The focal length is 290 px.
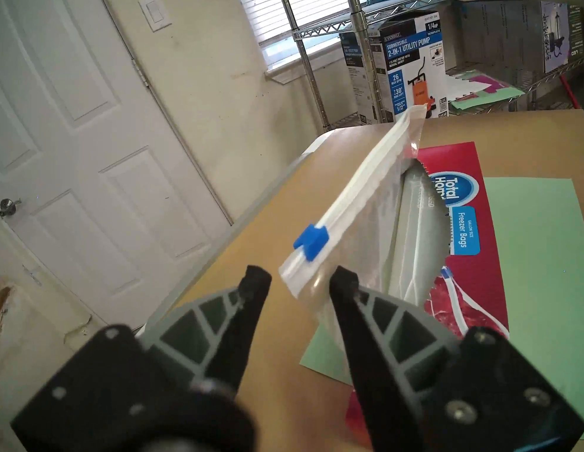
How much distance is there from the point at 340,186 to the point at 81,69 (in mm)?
1024

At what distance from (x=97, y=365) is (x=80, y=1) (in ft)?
3.983

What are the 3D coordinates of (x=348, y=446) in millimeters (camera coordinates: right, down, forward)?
(36, 143, 174)

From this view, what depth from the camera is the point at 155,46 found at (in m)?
0.874

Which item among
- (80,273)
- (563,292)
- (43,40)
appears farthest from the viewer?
(80,273)

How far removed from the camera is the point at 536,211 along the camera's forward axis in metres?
0.260

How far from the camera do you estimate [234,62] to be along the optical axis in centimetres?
97.8

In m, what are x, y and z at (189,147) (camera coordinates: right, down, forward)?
(-0.397, -0.302, 1.083)

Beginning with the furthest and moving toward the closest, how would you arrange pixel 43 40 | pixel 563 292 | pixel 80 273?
pixel 80 273, pixel 43 40, pixel 563 292

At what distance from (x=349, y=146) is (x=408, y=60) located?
403 mm

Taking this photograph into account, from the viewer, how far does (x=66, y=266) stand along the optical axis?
45.89 inches

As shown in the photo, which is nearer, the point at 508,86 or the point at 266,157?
the point at 508,86

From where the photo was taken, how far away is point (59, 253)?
1.127m

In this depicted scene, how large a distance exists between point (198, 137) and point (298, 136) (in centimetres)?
41.0

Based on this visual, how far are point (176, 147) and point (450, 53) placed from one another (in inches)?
51.58

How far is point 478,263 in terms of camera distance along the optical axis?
0.565ft

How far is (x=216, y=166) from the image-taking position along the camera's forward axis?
3.780 ft

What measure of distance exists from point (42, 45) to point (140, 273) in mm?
1005

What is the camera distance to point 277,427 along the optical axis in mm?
200

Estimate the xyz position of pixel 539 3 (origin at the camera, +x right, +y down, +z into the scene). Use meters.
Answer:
(0.887, -0.786, 0.734)

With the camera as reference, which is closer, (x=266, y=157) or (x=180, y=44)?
(x=180, y=44)

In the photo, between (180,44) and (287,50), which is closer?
(180,44)

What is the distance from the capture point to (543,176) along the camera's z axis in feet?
0.949
